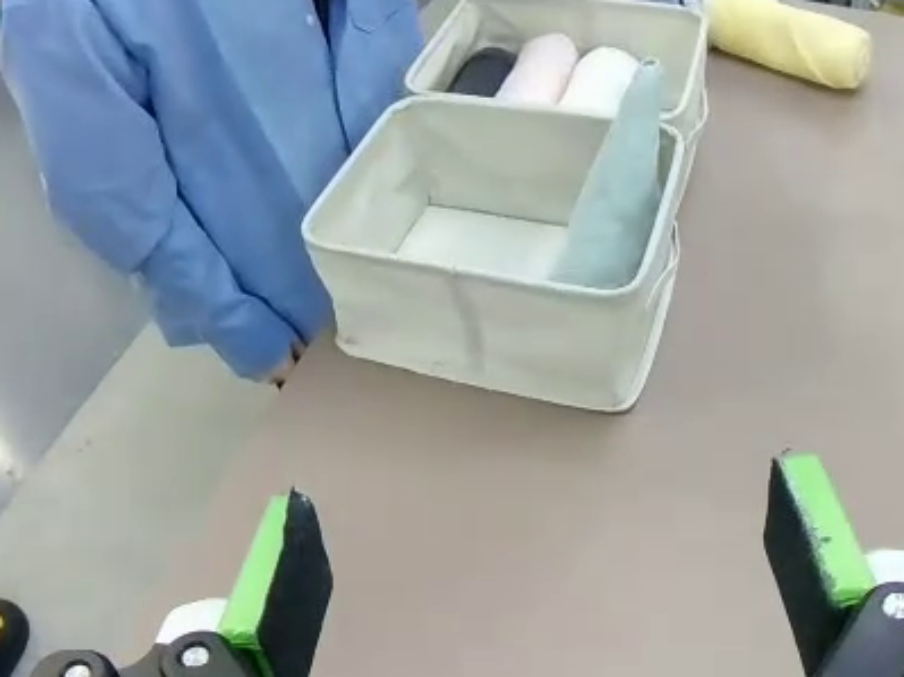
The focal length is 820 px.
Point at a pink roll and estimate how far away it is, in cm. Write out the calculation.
Pixel: (547, 60)
Edges: (517, 60), (568, 85)
Size in the image = √((568 - 517)² + (85 - 60)²) = 57 px
Real size ≈ 6.3 cm
Depth = focal length × real size / size in the image = 820 × 6.3 / 57 = 90.6 cm
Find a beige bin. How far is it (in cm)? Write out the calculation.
Pixel: (438, 229)
Edges: (469, 384), (512, 106)
Size in the image = √((512 - 469)² + (384 - 106)²) = 281 px
Real size ≈ 26.2 cm
Depth = focal length × real size / size in the image = 820 × 26.2 / 281 = 76.5 cm
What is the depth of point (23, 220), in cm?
251.7
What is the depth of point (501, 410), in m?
0.676
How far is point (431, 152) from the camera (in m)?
0.824
